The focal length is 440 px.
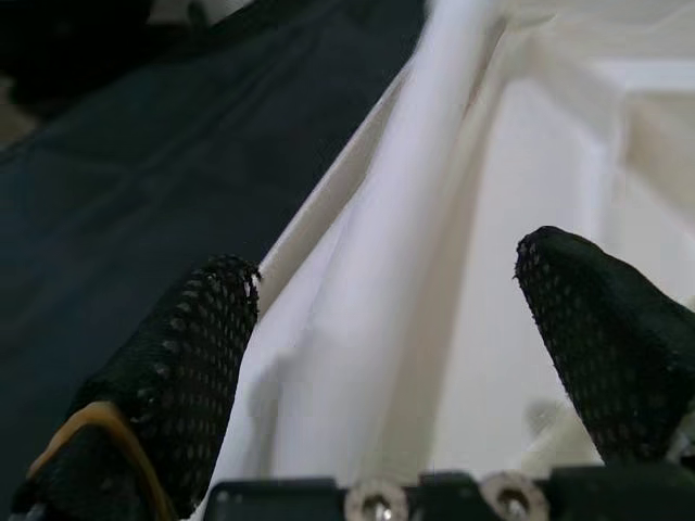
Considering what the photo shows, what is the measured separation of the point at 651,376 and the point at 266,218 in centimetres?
17.1

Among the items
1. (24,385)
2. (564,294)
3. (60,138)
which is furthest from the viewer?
(60,138)

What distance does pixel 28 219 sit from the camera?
0.801ft

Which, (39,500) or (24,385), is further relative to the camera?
(24,385)

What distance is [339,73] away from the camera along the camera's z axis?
1.051 feet

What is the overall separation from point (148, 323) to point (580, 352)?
73 mm

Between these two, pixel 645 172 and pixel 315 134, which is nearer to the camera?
pixel 645 172

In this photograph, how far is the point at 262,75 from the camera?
0.343 m

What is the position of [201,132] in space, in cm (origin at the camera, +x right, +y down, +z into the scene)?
(-9.8, -8.1, 28.7)

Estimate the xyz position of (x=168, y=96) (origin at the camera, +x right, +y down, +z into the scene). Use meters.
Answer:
(-0.143, -0.126, 0.344)

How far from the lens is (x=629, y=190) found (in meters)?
0.185

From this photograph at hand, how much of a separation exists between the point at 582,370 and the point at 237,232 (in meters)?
0.161

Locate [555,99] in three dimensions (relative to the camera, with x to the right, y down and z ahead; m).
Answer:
(0.106, -0.082, 0.230)

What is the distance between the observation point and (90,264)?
207 millimetres

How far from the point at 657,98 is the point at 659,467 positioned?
0.212m

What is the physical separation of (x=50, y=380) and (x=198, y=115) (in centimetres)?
20.6

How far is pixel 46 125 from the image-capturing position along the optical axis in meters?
0.341

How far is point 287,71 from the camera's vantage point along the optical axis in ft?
1.116

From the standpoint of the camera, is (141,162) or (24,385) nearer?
(24,385)

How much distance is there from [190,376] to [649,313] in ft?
0.226

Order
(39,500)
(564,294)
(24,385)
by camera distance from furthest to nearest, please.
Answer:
(24,385) → (564,294) → (39,500)

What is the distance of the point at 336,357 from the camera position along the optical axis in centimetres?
11.6

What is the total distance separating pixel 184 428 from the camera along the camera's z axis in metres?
0.064
